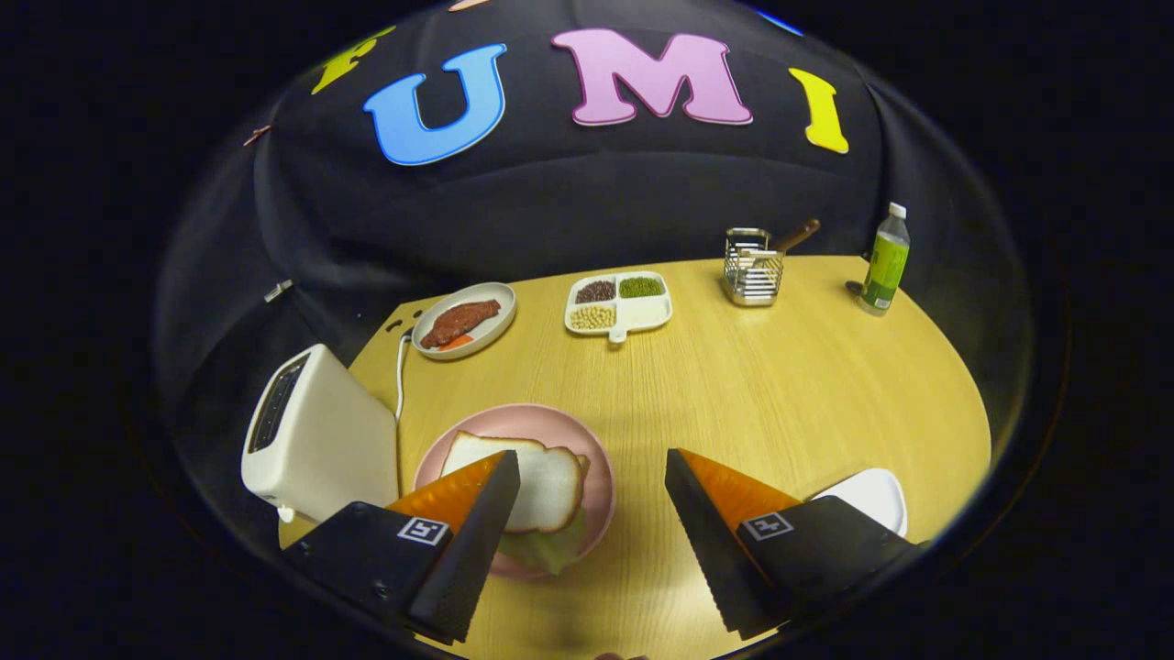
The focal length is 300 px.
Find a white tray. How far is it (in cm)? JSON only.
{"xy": [642, 313], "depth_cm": 41.1}
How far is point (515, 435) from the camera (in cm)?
28.4
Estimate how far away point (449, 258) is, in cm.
60.4
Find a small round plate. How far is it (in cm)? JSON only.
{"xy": [491, 290], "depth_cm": 55.1}
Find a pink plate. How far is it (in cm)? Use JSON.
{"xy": [519, 420], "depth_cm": 29.2}
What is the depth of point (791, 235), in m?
0.303
